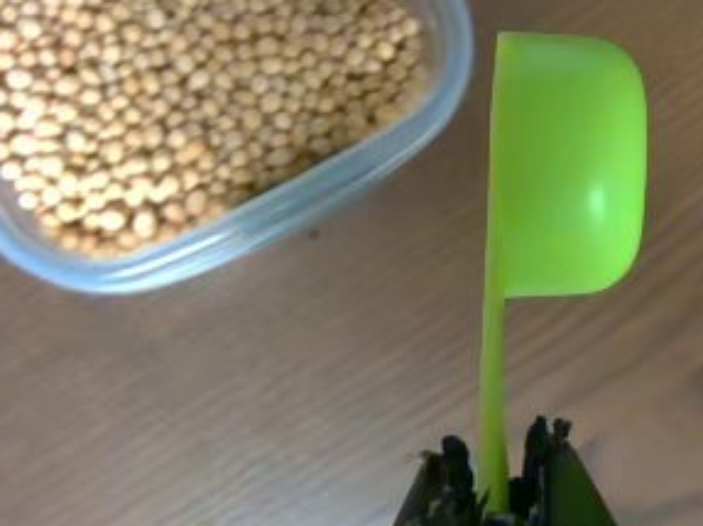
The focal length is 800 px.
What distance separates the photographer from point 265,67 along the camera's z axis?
0.882ft

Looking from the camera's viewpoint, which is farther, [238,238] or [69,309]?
[69,309]

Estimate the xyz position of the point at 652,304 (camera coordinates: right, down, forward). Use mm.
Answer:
(123, 17, 310)

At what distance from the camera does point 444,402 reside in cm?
30.7

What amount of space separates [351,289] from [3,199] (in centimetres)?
12.3

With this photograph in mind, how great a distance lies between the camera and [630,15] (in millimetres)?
322

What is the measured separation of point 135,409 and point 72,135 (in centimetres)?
10.6

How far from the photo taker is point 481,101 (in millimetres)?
319

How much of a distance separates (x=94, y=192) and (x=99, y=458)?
105 millimetres

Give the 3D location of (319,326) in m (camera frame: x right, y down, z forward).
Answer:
(-0.011, 0.024, 0.311)

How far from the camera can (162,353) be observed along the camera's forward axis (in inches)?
12.21

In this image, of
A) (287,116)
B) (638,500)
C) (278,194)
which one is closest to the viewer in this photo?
(278,194)

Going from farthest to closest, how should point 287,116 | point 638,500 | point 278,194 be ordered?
point 638,500, point 287,116, point 278,194

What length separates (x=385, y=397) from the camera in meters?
0.308

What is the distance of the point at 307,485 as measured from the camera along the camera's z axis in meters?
0.305

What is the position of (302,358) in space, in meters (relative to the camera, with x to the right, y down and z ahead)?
(-0.017, 0.036, 0.309)

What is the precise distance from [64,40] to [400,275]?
0.141 meters

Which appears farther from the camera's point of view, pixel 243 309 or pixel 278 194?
pixel 243 309

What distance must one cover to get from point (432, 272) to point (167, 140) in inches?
4.38

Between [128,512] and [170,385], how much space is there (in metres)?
0.047

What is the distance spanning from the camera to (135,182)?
25.7cm

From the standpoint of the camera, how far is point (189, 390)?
0.309 m

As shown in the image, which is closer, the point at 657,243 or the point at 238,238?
the point at 238,238
